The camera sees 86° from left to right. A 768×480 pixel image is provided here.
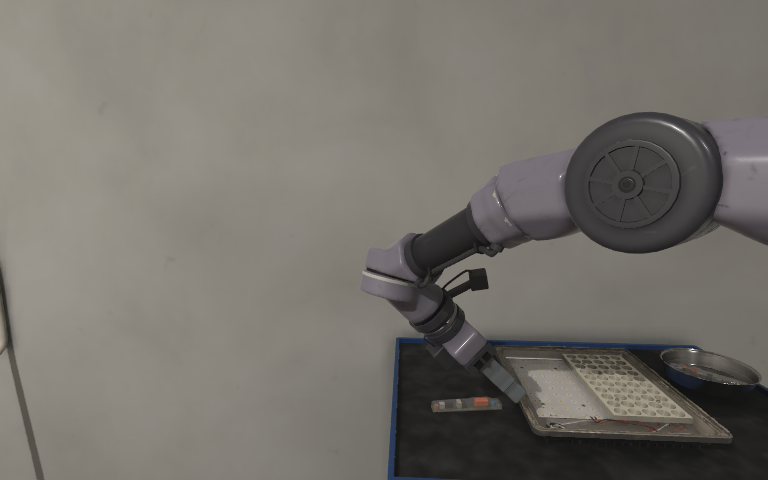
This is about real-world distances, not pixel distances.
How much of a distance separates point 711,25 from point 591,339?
0.71 metres

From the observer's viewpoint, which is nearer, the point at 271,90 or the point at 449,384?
the point at 449,384

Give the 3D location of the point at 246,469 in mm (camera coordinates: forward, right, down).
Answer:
(1074, -357, 597)

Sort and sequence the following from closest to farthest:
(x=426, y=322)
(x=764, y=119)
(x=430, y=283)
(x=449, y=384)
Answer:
1. (x=764, y=119)
2. (x=430, y=283)
3. (x=426, y=322)
4. (x=449, y=384)

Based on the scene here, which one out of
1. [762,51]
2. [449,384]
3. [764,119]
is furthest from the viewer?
[762,51]

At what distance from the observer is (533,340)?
3.206 feet

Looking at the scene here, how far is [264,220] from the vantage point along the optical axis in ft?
3.17

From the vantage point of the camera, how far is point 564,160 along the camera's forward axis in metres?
0.34

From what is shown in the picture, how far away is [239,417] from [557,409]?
2.540 feet

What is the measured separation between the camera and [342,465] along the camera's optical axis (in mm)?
1057

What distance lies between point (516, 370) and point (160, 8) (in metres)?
1.06

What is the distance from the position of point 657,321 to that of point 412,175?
65.9 cm

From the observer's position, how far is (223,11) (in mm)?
895

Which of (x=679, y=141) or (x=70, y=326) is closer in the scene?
(x=679, y=141)

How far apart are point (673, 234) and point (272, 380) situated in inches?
37.83

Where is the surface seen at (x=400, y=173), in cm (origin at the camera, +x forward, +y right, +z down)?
(93.1, 3.7, -15.0)

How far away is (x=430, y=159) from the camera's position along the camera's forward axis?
923 mm

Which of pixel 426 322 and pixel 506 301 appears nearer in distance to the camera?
pixel 426 322

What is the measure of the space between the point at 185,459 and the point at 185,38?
1034mm

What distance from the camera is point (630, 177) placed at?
10.94 inches

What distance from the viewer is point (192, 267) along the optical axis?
99.3 centimetres

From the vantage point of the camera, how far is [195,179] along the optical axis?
958 millimetres

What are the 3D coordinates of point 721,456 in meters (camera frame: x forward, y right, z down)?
(0.582, 0.476, 0.305)
